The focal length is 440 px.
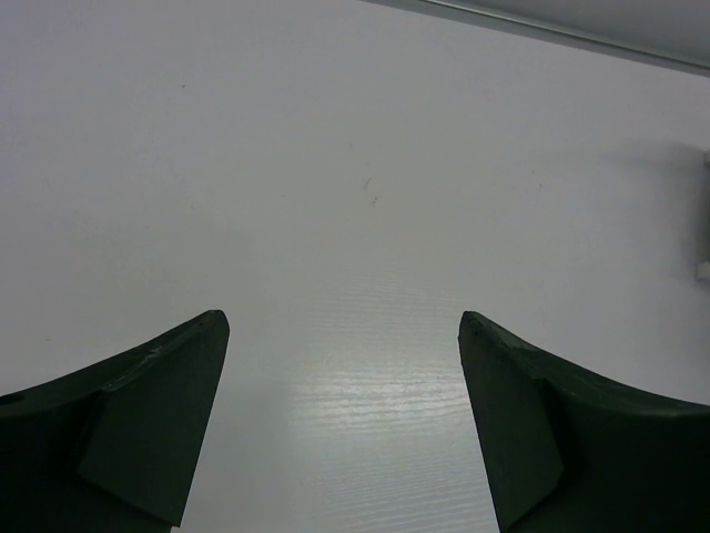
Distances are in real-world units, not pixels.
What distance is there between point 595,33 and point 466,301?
18.07 inches

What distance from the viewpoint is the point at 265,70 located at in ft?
1.25

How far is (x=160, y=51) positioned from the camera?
0.36 m

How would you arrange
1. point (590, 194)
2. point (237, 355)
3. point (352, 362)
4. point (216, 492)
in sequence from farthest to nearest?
1. point (590, 194)
2. point (352, 362)
3. point (237, 355)
4. point (216, 492)

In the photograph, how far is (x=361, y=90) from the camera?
40.4cm

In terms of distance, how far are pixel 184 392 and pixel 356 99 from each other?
34.6cm

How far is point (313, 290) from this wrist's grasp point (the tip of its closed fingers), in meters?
0.18

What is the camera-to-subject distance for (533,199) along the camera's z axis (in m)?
0.42

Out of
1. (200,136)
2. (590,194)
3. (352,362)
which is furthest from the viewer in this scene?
(590,194)

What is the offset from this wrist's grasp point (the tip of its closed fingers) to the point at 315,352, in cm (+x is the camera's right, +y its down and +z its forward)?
(-2.5, 4.1, 16.3)

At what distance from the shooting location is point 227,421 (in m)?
0.28

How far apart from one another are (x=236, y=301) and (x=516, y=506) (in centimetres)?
24.6

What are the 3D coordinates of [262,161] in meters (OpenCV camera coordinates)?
(-0.077, -0.090, 0.351)

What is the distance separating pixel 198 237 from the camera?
1.038 ft

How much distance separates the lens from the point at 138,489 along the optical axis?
0.09 meters

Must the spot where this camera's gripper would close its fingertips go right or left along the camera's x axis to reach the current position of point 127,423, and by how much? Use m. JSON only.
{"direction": "left", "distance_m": 0.041}

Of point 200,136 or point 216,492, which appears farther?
point 200,136

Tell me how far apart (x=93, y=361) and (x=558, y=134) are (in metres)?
0.47

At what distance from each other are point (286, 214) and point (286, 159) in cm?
5.1

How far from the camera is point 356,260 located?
0.35 m

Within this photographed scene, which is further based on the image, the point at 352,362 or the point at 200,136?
the point at 200,136

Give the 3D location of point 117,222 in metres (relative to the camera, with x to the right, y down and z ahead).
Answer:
(-0.170, -0.035, 0.304)

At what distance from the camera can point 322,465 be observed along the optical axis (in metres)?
0.29

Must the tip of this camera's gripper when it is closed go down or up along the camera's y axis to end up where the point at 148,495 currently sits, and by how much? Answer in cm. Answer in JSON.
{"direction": "down", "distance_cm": 3.3}

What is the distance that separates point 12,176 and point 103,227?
69 millimetres

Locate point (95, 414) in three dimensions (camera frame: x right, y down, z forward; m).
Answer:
(-0.047, 0.025, 0.077)

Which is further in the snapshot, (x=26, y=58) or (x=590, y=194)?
(x=590, y=194)
